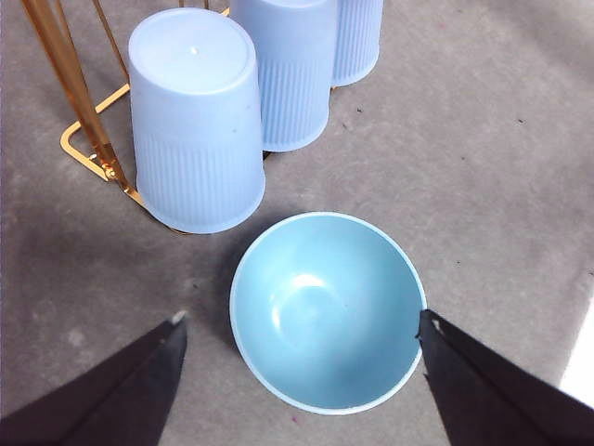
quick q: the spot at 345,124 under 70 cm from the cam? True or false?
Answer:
True
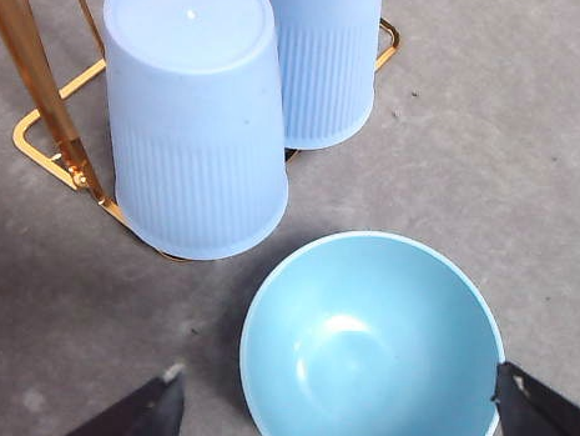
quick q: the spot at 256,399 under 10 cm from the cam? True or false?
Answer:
False
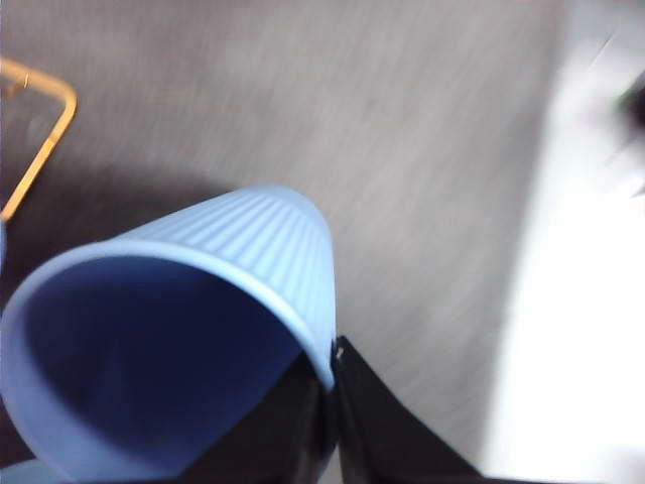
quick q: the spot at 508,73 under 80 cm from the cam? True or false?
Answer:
True
